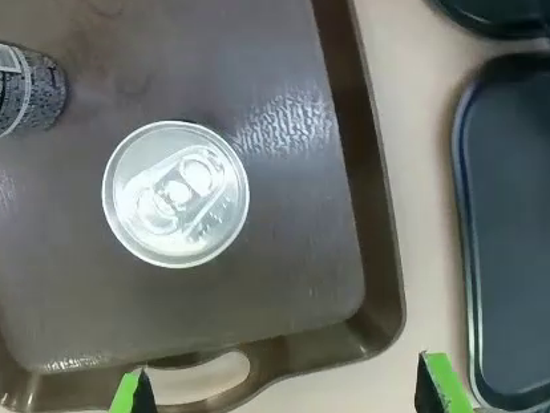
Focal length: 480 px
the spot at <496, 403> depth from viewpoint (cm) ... 32.3
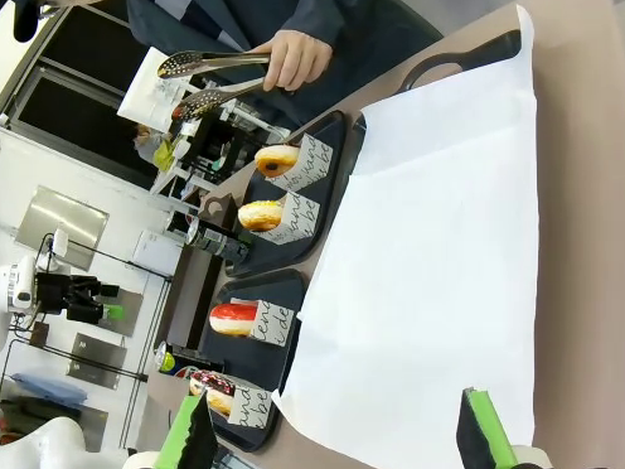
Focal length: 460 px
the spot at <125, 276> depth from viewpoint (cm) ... 413.9
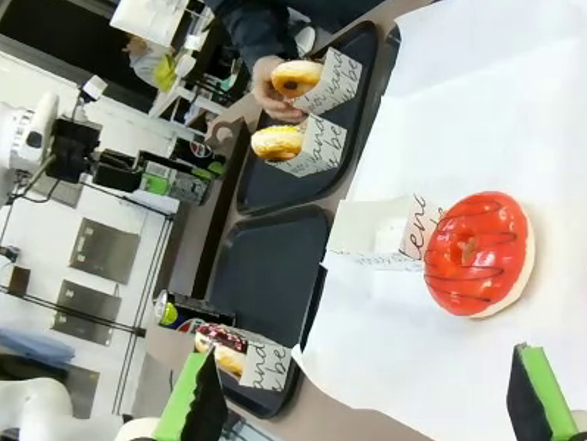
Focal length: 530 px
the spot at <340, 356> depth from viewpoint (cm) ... 46.8
